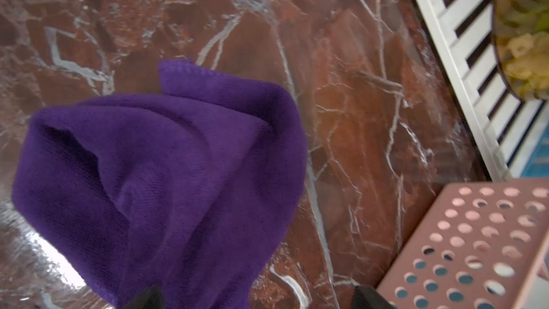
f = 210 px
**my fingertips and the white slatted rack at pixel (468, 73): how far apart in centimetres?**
~29.0 cm.

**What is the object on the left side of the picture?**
It is a crumpled purple cloth.

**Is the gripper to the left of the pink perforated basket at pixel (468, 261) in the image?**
Yes.

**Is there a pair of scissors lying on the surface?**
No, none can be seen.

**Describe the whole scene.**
A rumpled purple cloth lies on a shiny reddish-brown marbled surface with pale veins. On the right are a pink container with round holes and a white slatted item, with something yellow-green partly in view in the upper corner. Small dark tips show at the bottom edge.

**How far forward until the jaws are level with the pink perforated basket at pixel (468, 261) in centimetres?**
~5.4 cm.

